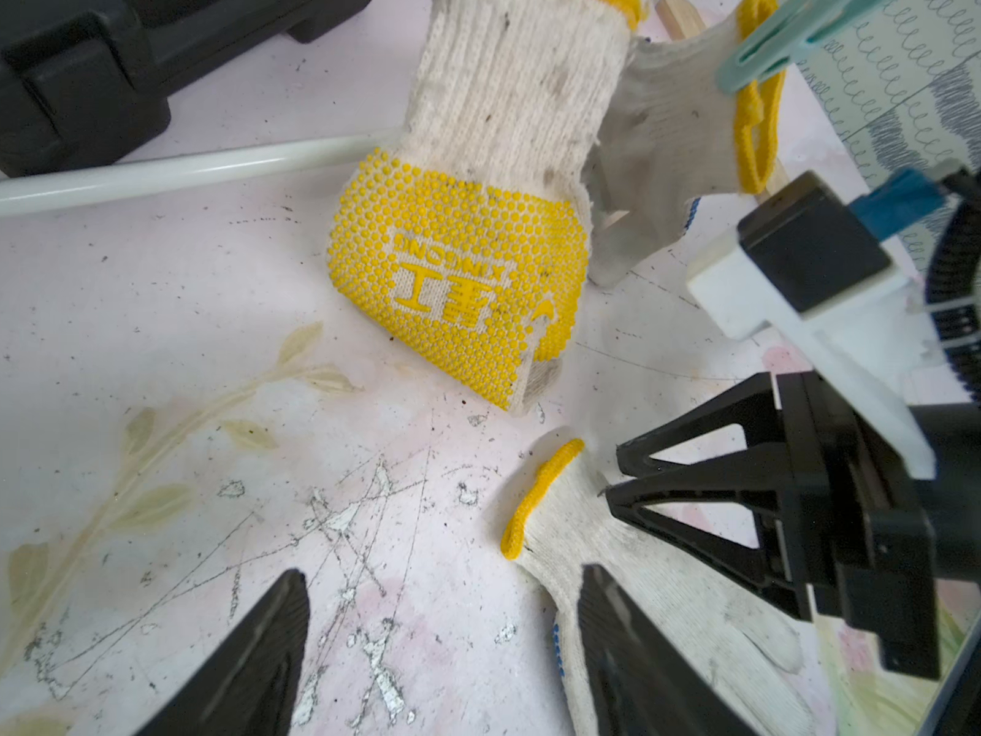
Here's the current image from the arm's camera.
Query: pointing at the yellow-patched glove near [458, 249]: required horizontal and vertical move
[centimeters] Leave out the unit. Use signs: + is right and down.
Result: [+0.6, -4.9]
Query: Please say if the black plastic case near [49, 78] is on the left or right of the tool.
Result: left
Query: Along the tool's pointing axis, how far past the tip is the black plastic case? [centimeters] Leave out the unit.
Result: 11.4
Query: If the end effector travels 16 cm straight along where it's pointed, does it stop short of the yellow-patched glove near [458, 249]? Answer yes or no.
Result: no
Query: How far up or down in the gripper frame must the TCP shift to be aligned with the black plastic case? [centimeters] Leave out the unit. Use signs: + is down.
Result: -10.5
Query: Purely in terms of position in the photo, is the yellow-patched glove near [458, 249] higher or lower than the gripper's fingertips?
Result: higher
